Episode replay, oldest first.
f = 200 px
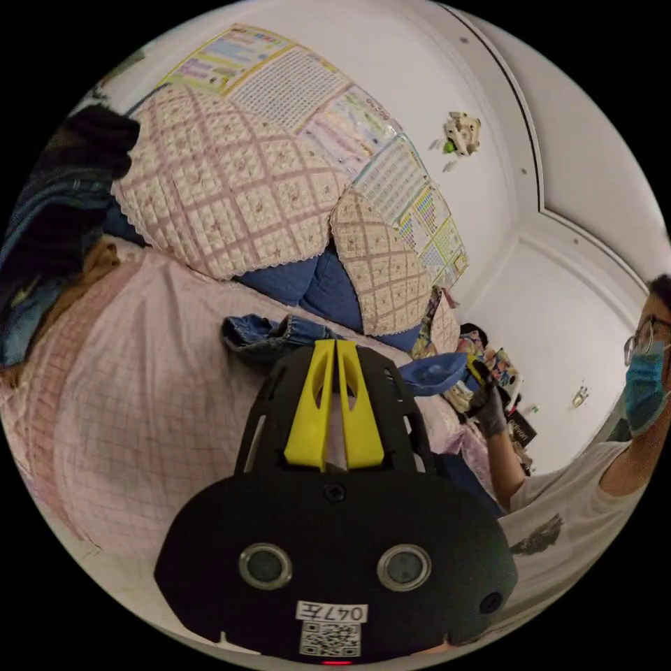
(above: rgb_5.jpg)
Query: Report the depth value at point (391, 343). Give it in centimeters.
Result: 200 cm.
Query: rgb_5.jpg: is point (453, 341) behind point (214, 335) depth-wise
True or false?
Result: True.
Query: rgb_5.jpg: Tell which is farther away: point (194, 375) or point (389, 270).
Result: Point (389, 270).
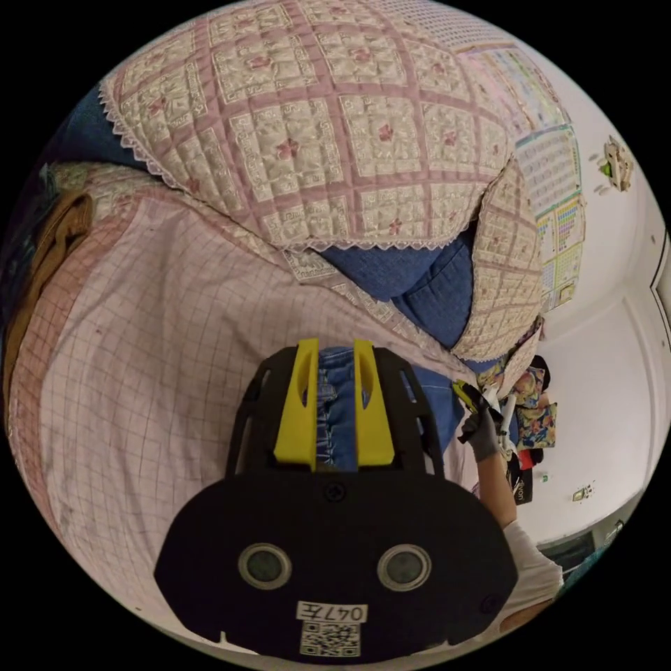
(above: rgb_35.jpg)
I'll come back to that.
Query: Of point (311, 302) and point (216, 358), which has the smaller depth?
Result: Point (216, 358).
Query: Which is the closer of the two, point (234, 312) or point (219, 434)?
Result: Point (219, 434).
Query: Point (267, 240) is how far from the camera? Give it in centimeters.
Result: 48 cm.
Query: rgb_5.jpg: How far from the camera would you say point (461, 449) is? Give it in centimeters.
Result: 172 cm.
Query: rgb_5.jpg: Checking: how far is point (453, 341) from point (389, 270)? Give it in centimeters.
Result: 217 cm.
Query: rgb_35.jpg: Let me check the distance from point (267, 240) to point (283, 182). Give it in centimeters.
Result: 16 cm.
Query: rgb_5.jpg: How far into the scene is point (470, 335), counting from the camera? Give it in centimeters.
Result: 339 cm.
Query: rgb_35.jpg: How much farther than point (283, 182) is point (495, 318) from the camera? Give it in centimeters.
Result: 62 cm.
